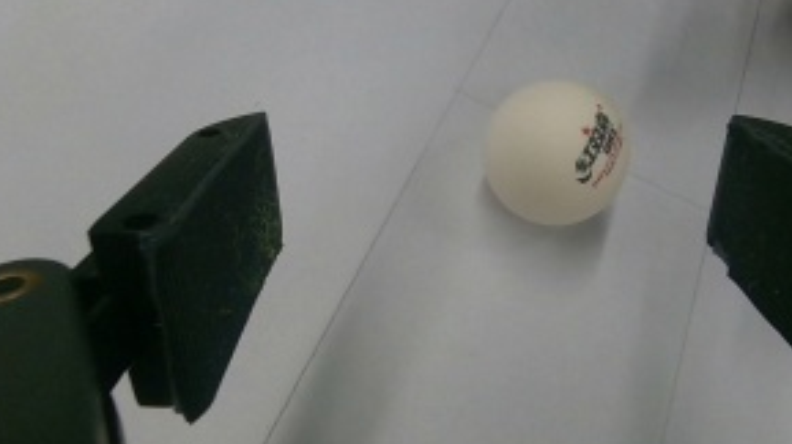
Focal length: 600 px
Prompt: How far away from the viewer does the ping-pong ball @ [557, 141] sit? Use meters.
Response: 0.148

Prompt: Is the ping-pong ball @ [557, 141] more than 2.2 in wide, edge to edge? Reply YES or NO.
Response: NO

